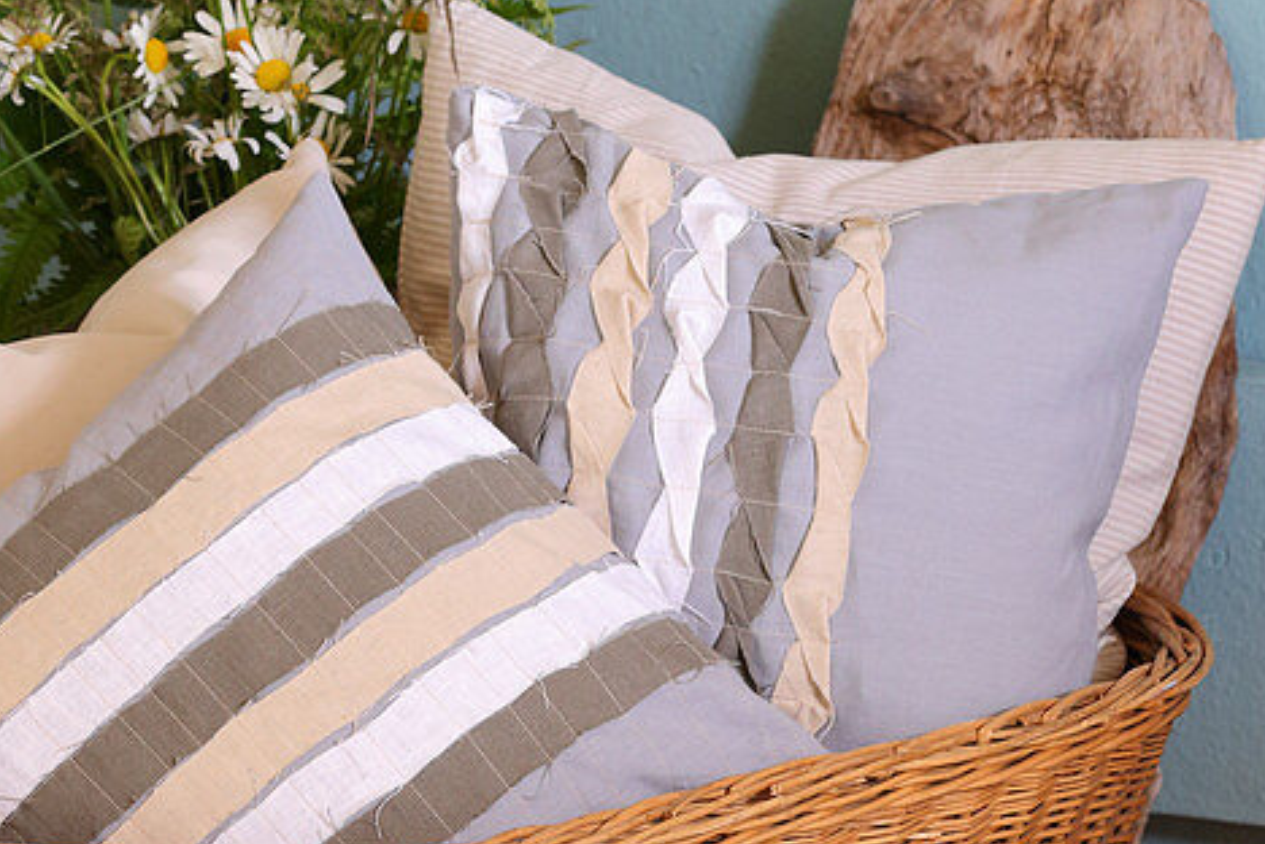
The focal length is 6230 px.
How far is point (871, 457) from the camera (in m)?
2.771
